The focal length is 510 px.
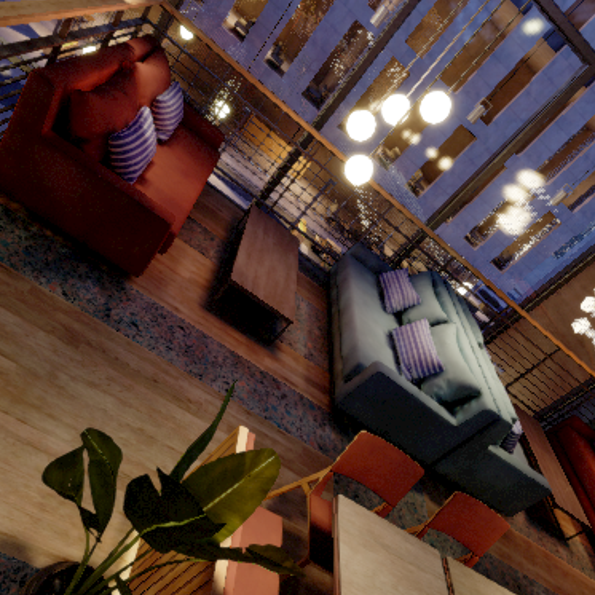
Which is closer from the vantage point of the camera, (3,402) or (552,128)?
(3,402)

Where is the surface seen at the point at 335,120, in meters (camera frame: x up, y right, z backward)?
(7.37, 1.59, -22.92)

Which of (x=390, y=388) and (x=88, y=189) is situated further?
(x=390, y=388)

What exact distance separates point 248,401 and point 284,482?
63 centimetres

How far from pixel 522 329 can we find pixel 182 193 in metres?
8.54

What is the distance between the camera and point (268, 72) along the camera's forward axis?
2205 cm

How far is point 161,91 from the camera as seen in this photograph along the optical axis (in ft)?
14.3

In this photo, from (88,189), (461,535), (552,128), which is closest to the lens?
(461,535)

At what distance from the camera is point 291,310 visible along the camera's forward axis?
4129 millimetres

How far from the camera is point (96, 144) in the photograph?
326 centimetres

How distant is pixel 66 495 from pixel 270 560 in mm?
515

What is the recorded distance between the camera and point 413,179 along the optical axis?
82.9 feet

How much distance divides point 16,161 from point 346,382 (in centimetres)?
269

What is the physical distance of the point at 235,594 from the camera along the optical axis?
1827 mm

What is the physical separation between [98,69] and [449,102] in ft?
7.56

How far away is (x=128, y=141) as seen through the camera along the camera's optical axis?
131 inches

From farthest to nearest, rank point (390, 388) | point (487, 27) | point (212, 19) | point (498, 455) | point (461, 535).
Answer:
point (487, 27), point (212, 19), point (498, 455), point (390, 388), point (461, 535)

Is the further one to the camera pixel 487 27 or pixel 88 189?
pixel 487 27

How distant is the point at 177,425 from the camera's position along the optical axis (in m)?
2.88

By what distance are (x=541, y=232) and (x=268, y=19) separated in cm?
1661

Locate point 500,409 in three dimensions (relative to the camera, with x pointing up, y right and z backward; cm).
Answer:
(-92, 162, -407)

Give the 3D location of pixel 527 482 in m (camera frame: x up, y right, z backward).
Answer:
(-1.62, 1.98, -4.30)

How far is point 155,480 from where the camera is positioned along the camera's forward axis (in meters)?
2.50
